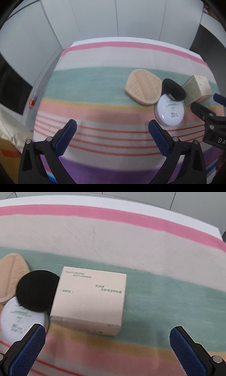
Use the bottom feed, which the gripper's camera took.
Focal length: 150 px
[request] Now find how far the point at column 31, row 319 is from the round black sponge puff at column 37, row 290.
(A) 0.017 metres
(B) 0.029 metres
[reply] B
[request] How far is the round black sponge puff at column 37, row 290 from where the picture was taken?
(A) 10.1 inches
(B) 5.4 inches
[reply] B
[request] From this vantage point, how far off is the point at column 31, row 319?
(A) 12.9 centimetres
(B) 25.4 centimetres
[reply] A
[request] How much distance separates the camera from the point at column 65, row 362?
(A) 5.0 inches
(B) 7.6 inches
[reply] A
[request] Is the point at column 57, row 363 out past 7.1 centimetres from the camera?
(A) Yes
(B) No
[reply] A
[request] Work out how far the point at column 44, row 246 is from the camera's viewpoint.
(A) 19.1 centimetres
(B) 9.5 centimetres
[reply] A
